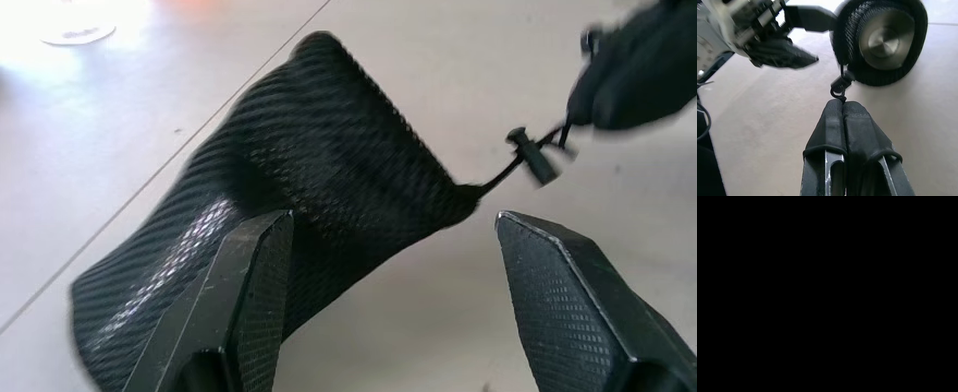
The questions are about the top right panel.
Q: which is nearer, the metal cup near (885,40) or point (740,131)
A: Between the metal cup near (885,40) and point (740,131), the one more in the foreground is the metal cup near (885,40).
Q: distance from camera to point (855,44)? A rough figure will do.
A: Seen from the camera, point (855,44) lies at a depth of 14 cm.
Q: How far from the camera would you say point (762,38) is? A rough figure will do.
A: The camera's distance to point (762,38) comes out to 17 cm.
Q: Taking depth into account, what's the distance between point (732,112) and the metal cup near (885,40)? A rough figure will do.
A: Point (732,112) and the metal cup near (885,40) are 34 cm apart.
